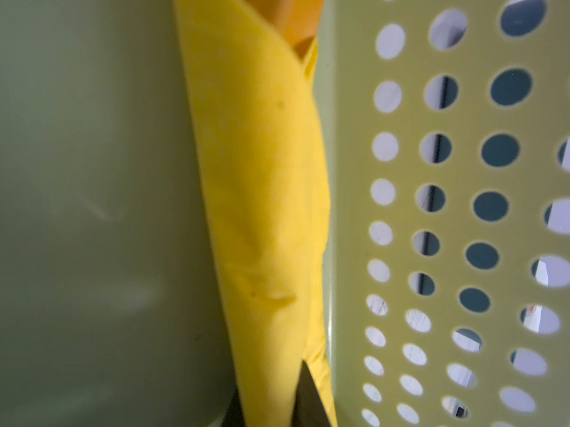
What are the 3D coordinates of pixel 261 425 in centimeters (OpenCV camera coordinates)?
(-0.6, 4.8, 6.8)

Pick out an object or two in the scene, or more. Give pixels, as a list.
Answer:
- napkin roll (266, 185)

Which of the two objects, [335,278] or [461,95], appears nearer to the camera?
[461,95]

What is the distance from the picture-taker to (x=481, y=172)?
0.266ft

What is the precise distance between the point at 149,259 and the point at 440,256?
0.285ft

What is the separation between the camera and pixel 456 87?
0.082 m

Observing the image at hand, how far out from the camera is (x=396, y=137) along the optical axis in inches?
3.62

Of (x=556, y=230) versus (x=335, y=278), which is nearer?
(x=556, y=230)

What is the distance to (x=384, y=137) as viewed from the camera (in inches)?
3.72

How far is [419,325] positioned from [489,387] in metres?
0.026

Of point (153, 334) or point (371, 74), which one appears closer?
point (153, 334)

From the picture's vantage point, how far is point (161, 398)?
72 mm

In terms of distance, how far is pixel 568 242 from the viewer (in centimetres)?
7.4

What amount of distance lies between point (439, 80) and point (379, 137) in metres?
0.022

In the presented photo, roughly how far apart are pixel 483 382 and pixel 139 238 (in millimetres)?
115

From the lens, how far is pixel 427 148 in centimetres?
9.0

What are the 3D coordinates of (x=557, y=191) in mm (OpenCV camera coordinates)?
(68, -5, 72)

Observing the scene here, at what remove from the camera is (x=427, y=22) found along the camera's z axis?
79mm
